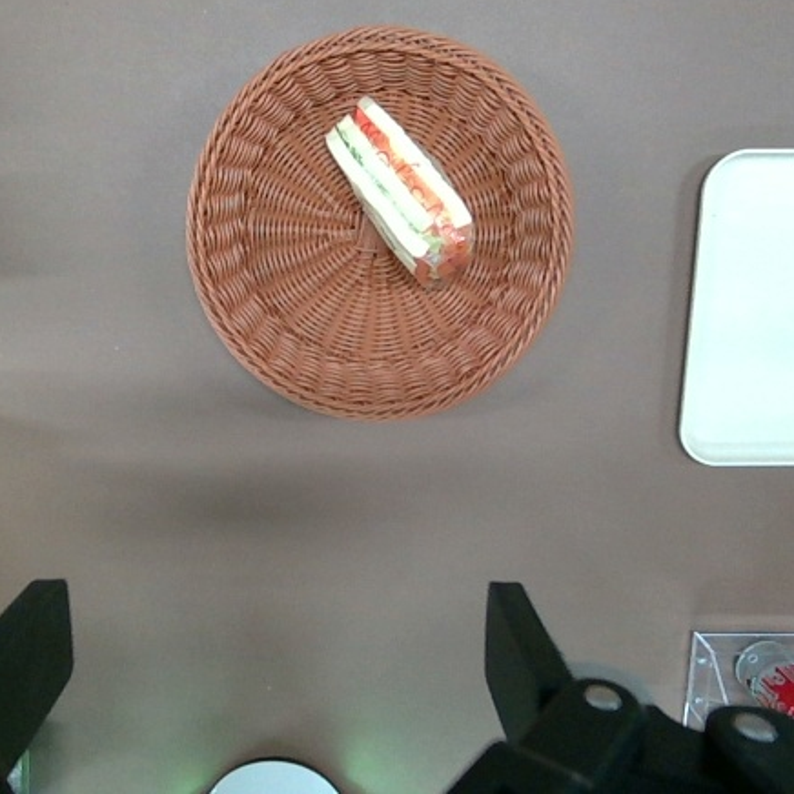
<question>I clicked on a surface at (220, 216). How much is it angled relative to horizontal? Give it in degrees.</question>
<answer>58°</answer>
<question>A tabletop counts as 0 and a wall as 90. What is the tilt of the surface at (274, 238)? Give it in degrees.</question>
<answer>1°</answer>
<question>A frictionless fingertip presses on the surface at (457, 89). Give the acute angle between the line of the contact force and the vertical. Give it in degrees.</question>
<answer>62°</answer>
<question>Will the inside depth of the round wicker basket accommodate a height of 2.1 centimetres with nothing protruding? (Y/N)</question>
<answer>Y</answer>
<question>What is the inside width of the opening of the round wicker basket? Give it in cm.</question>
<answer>27.5 centimetres</answer>
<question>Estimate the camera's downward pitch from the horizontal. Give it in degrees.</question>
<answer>76°</answer>
